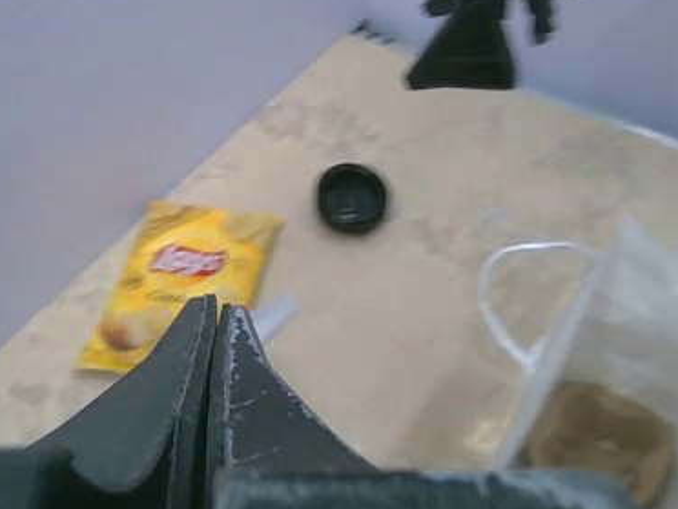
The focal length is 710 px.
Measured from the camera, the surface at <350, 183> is 87.4 centimeters away.
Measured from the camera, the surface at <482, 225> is 86.0 centimeters away.
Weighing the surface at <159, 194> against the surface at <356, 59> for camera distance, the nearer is the surface at <159, 194>.
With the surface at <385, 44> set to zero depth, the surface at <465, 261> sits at -28.3 centimeters.
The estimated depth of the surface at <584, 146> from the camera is 93.2 centimeters.
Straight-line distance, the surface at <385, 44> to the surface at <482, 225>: 39.9 centimeters.
